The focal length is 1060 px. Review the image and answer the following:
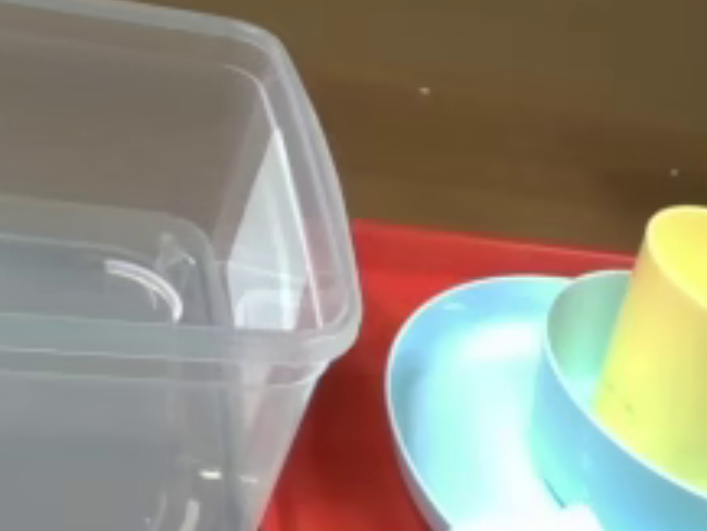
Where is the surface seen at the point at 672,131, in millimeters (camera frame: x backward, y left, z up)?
(-664, -203, 85)

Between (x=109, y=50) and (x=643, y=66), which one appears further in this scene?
(x=643, y=66)

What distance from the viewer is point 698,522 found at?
0.311 metres

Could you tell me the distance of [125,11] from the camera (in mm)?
356

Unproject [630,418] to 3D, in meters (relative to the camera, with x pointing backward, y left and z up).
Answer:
(-0.337, -0.088, -0.048)

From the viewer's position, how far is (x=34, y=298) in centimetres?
37.2

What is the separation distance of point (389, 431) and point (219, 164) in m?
0.113

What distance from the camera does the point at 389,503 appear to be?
34.0 cm

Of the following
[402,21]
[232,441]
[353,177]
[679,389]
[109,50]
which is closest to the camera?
[232,441]

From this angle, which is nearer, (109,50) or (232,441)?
(232,441)

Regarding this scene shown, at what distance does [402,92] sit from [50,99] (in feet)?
0.905

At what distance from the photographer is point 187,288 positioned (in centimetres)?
39.3

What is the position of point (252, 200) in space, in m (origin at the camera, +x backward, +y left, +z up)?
(-0.349, 0.033, 0.022)

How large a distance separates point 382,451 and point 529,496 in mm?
50

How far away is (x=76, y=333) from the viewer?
217 mm

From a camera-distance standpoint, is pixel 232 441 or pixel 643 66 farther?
pixel 643 66

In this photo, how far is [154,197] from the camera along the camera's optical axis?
0.403m

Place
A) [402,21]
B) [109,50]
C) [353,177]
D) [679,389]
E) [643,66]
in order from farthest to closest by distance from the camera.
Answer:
1. [643,66]
2. [402,21]
3. [353,177]
4. [109,50]
5. [679,389]

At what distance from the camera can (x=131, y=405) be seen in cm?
27.0

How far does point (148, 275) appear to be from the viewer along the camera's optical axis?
1.305ft

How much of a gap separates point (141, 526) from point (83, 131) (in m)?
0.150

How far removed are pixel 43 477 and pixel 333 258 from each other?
0.104m

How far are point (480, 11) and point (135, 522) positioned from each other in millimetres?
413
